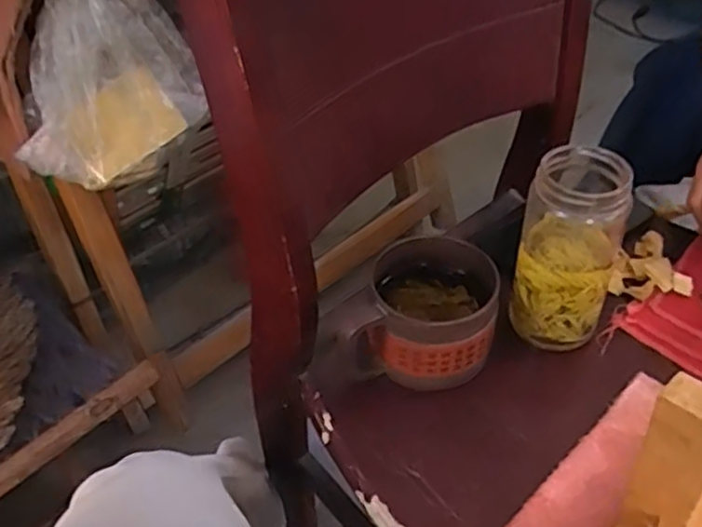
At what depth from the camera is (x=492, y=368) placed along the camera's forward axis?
577mm

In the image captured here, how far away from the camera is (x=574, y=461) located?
0.478 meters

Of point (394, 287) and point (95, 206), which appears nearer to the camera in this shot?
point (394, 287)

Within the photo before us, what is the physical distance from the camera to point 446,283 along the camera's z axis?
1.872 feet

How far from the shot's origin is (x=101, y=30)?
0.596 m

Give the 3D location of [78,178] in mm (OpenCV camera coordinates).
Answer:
(-248, -78, 641)

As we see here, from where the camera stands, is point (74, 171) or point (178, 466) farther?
point (74, 171)

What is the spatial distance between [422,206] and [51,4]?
2.086ft

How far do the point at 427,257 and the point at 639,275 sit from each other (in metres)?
0.196

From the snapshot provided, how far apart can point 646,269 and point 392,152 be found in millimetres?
250

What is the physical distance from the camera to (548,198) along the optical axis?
484 mm

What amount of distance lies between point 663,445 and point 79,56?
20.30 inches

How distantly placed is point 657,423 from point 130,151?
49.0 cm

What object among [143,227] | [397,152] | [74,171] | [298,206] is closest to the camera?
[298,206]

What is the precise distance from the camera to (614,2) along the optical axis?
209.7cm

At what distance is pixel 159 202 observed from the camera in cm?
93.6

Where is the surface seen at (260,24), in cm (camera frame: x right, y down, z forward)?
(-5.1, -13.4, 39.5)

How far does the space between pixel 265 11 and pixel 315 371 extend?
0.920 feet

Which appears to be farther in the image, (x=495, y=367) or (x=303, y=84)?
(x=495, y=367)

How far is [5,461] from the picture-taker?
622 mm

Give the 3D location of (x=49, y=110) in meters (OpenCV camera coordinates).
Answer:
(-0.260, -0.132, 0.608)

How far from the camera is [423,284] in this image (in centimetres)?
57.0

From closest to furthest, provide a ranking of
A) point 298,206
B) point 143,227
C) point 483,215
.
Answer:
1. point 298,206
2. point 483,215
3. point 143,227
